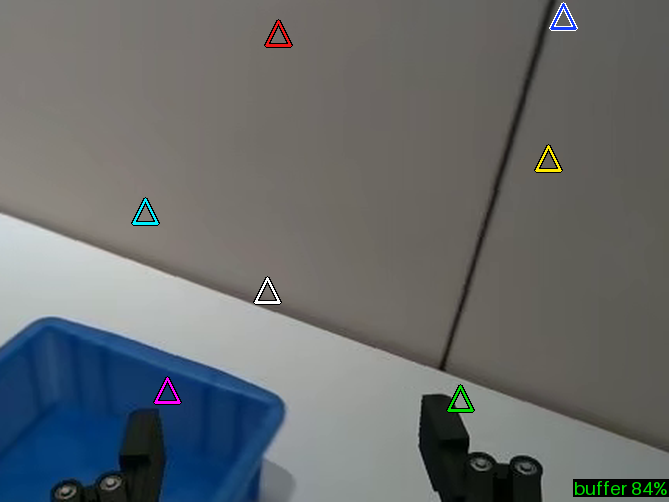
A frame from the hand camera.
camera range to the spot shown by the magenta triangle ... 14.7in
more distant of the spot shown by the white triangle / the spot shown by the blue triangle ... the spot shown by the white triangle
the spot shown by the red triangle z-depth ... 17.8in
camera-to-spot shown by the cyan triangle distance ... 22.3in
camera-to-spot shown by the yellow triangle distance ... 16.8in
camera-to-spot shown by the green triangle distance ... 19.3in
